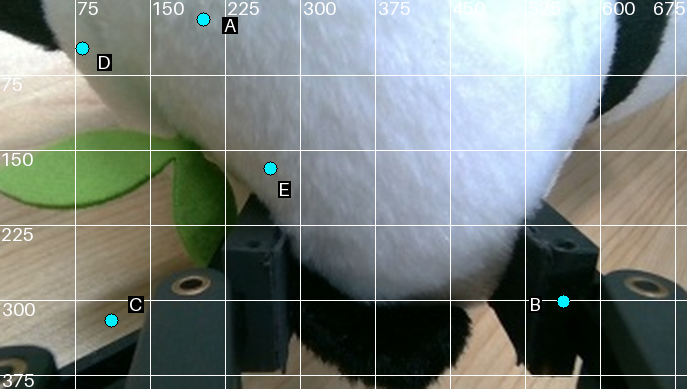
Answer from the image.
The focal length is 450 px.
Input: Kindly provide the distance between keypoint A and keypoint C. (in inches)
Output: 3 inches
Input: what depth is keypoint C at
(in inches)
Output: 4 inches
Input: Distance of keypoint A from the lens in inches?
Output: 3 inches
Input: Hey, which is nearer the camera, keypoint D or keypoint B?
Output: keypoint B
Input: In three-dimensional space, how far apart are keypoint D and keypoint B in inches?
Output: 4 inches
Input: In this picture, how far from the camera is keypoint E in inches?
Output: 3 inches
